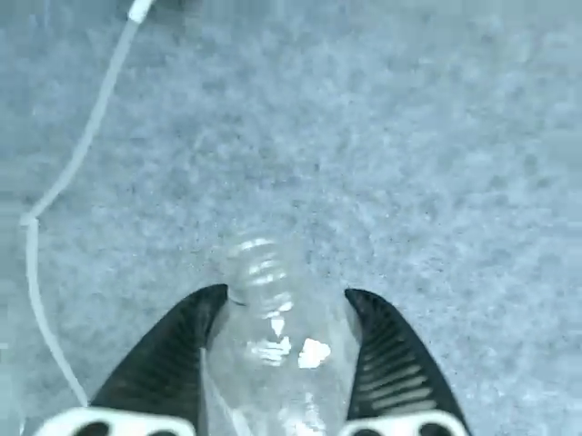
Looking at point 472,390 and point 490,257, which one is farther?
point 472,390

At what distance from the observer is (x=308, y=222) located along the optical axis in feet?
0.53

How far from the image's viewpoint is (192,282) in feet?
0.56

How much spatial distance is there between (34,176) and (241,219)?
0.08 meters

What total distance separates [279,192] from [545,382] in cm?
15.1

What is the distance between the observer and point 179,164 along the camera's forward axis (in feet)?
0.50

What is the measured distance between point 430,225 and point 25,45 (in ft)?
0.52

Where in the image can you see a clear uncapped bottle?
[268,345]

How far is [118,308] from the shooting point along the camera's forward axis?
0.18m

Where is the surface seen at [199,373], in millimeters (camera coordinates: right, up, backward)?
(-22, -34, -90)

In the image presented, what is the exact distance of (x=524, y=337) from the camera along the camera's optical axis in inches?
7.05

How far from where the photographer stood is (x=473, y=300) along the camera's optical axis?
6.79 inches

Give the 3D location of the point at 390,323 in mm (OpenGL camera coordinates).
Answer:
(22, -27, -105)

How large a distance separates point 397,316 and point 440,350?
0.09 meters

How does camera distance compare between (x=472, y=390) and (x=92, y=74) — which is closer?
(x=92, y=74)

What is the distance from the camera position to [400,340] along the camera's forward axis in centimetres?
9.8

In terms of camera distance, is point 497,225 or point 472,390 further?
point 472,390

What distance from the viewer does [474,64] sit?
13.9 centimetres
